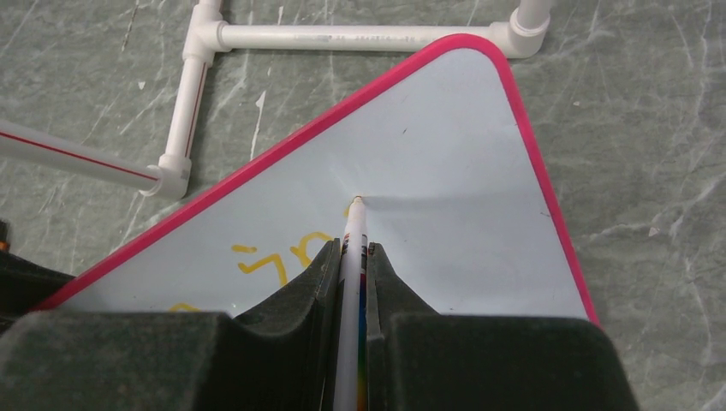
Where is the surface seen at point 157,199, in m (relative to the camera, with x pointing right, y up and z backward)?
(-0.253, 0.005, -0.440)

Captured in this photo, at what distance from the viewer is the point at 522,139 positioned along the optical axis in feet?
0.612

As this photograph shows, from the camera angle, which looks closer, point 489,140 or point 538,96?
point 489,140

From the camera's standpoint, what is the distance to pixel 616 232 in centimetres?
32.7

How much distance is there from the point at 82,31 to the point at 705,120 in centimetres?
74.9

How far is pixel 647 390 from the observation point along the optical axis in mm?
302

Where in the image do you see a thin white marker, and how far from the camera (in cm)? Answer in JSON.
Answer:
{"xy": [353, 224], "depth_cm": 15.5}

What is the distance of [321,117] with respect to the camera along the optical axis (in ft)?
0.553

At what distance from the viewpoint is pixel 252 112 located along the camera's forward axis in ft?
1.416

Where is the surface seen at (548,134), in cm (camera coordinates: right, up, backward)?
(17.2, 6.6, -35.5)

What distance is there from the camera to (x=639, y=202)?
1.075 ft

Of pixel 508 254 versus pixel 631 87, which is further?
pixel 631 87

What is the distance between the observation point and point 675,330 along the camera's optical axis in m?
0.305

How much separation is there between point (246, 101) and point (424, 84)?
325 mm

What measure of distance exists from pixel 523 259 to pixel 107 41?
1.937 feet

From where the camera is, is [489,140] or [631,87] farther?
[631,87]

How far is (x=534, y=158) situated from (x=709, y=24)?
30.8 cm

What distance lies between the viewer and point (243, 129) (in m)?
0.430
